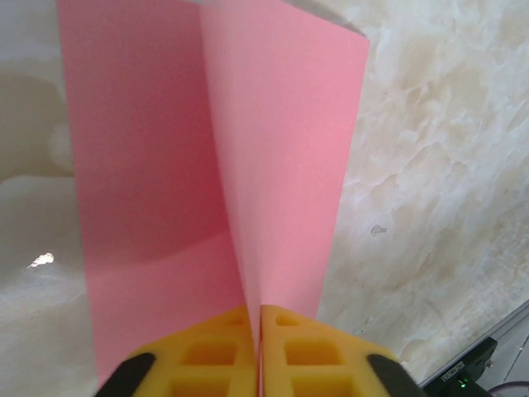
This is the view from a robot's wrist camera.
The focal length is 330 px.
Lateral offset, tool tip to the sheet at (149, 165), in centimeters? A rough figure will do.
Something like 3cm left.

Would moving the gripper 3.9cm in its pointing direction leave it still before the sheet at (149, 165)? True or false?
False.

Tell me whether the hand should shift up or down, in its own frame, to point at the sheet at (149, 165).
You'd move up.

